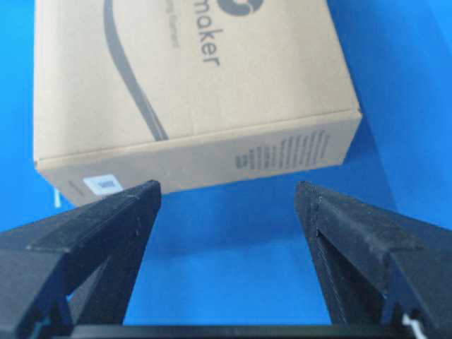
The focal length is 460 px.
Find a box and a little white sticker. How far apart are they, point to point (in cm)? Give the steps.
Box: pixel (184, 92), depth ~ 29.6 cm
Little white sticker: pixel (104, 183), depth ~ 31.6 cm
Difference across the image ~ 8.2 cm
Depth difference = 31.6 - 29.6 = 2.0 cm
Distance = sqrt(difference across the image**2 + depth difference**2) = sqrt(8.2**2 + 2.0**2) = 8.4 cm
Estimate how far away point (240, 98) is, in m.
0.293
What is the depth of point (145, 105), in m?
0.294
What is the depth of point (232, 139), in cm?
28.7
